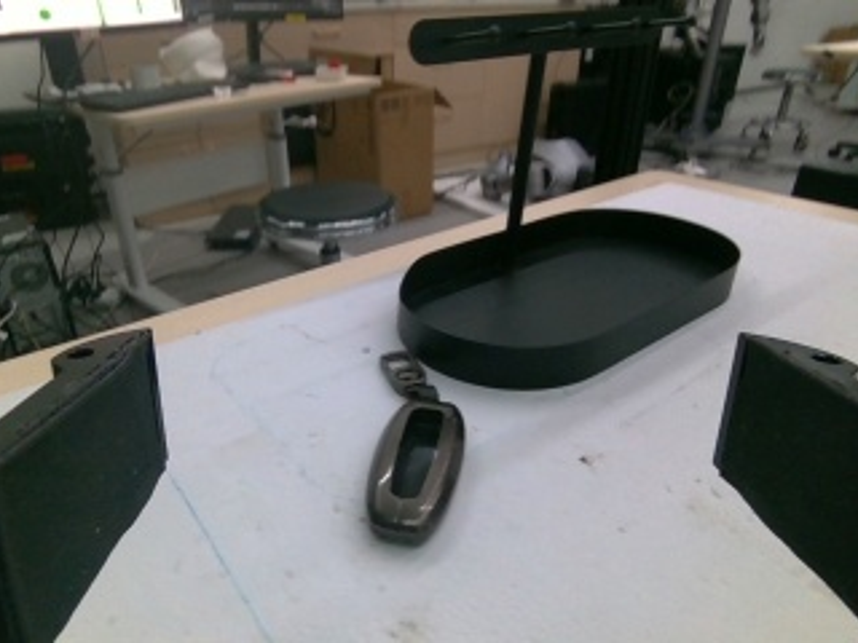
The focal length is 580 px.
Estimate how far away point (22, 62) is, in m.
2.493
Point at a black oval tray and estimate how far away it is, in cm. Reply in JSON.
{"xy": [532, 304], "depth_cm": 43.7}
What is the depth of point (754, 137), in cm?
378.9
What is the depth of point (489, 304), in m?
0.438
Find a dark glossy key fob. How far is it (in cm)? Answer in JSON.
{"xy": [416, 459], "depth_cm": 27.2}
